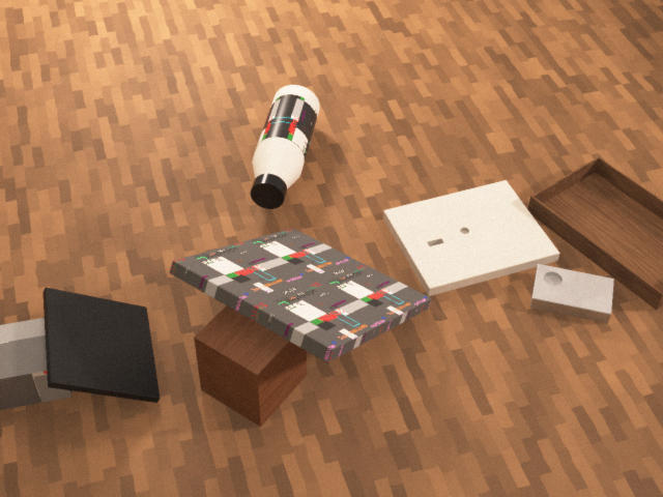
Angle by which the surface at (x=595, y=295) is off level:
0°
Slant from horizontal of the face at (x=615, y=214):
0°
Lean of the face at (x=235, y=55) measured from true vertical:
90°
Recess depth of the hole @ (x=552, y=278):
4 millimeters
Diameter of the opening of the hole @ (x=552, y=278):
15 millimeters
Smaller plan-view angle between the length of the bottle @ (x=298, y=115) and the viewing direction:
9°
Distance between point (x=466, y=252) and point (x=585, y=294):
103 millimeters
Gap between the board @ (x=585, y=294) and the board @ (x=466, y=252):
6 millimeters
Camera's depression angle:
46°
